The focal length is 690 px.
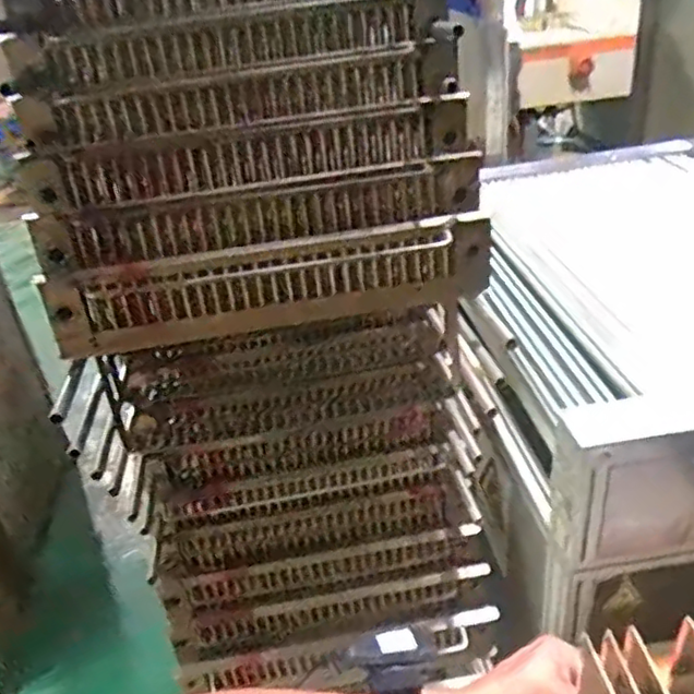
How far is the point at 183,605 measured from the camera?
859 millimetres

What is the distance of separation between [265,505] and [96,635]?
4.646ft

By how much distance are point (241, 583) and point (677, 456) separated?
530 millimetres

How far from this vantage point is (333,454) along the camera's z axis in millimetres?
896

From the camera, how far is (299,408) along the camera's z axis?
874 mm

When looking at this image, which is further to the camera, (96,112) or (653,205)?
(653,205)

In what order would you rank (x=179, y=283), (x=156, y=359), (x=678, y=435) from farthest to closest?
(x=156, y=359)
(x=678, y=435)
(x=179, y=283)

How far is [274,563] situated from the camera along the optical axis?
0.871 m

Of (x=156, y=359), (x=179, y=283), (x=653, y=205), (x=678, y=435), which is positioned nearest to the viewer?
(x=179, y=283)

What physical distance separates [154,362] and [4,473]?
131.1cm

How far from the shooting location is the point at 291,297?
0.665m

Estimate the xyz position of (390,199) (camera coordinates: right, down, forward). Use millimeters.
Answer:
(41, -142, 664)

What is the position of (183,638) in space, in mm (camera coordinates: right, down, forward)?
(-206, 369, 870)

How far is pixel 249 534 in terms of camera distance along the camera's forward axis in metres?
0.893

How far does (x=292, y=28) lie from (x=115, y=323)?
33.1 cm

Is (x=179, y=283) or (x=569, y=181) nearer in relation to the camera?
(x=179, y=283)

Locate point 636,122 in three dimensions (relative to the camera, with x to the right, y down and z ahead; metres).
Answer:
(0.865, -0.670, 2.068)

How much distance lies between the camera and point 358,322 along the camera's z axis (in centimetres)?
87.7

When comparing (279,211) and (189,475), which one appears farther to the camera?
(189,475)

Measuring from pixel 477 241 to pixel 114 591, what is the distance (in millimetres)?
1767

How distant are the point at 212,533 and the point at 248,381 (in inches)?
8.00

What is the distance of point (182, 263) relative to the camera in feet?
1.987

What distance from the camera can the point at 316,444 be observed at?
0.888 meters
